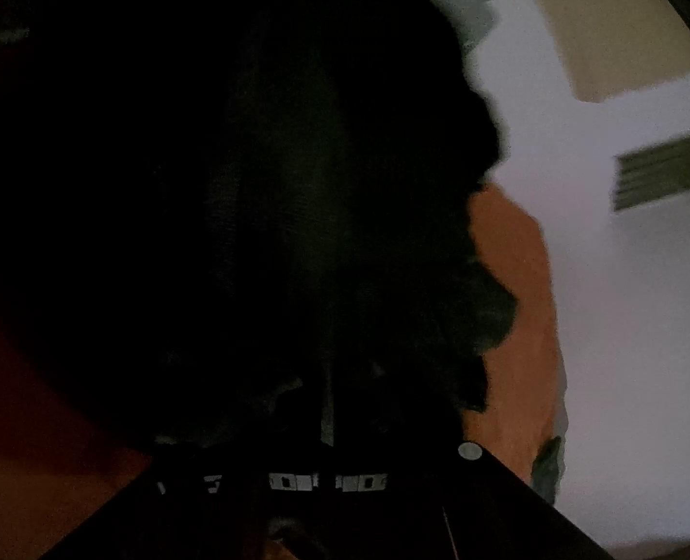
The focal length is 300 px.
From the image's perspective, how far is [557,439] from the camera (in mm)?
800

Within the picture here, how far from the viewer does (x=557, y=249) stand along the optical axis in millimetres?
1171

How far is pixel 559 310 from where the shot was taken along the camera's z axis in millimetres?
1136

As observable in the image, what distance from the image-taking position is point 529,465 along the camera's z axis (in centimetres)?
61.9

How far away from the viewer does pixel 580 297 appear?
1.050 metres
